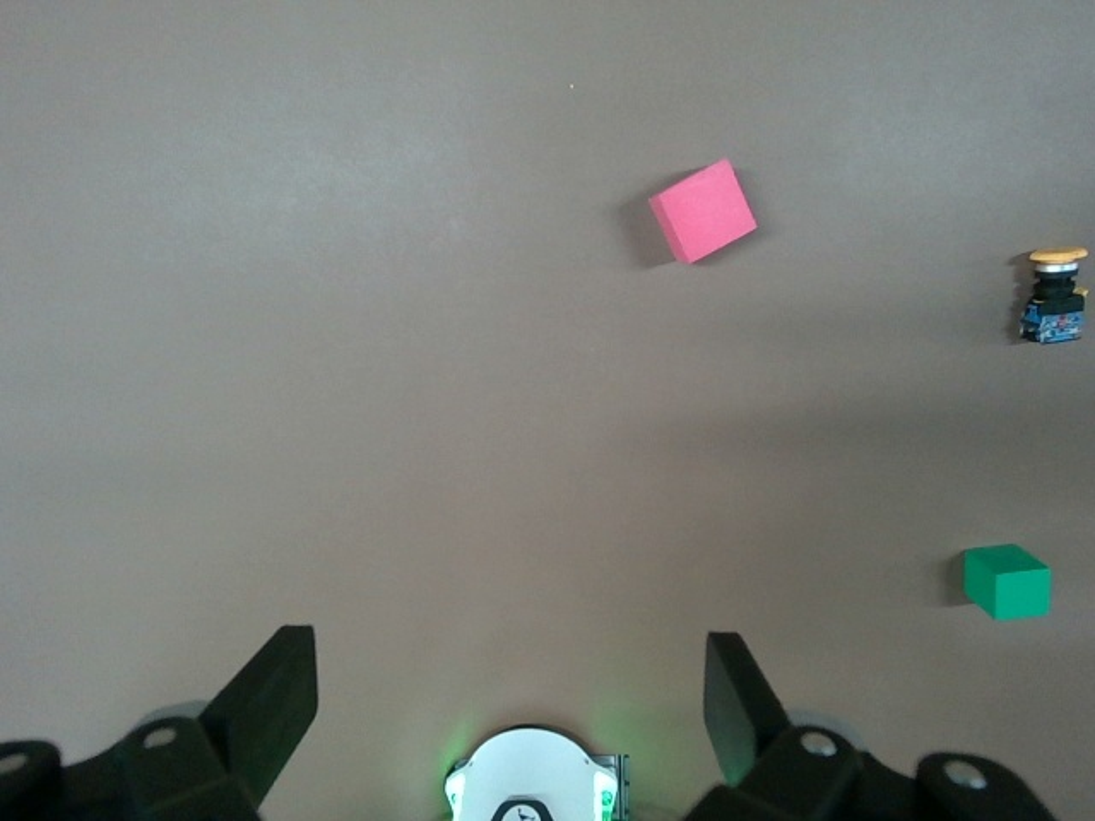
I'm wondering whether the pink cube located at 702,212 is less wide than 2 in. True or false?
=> false
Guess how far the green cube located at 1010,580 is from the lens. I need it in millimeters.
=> 602 mm
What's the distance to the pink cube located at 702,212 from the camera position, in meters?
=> 0.516 m
